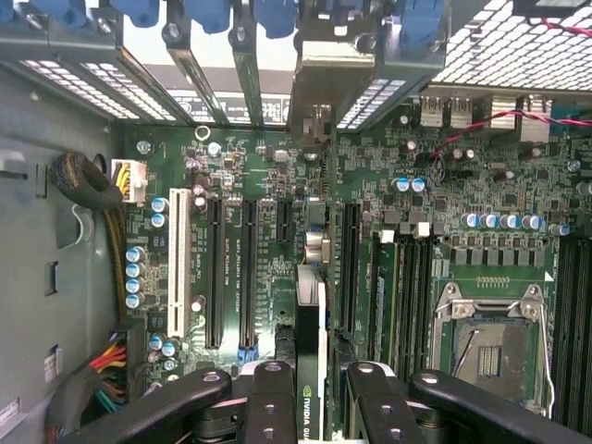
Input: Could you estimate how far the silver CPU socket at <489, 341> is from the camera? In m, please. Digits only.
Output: 0.233
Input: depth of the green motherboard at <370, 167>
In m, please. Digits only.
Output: 0.225
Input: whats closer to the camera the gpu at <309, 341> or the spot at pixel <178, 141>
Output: gpu at <309, 341>
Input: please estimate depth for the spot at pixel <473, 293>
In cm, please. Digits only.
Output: 23.2
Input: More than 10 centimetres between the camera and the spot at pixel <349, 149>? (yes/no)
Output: yes
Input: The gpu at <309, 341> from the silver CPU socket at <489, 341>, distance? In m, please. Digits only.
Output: 0.161
